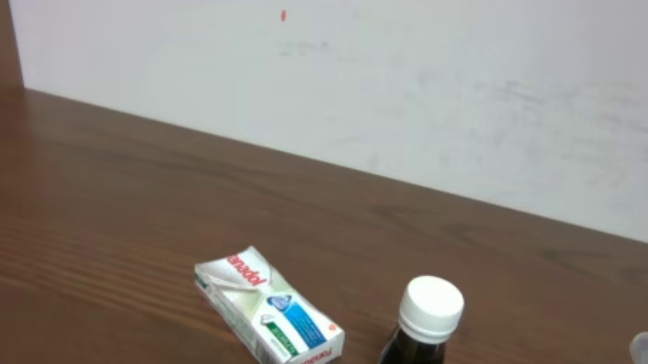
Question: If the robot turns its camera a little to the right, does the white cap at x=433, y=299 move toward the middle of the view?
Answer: yes

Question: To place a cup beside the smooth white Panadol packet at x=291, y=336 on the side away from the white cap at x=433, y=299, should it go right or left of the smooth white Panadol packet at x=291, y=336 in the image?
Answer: left

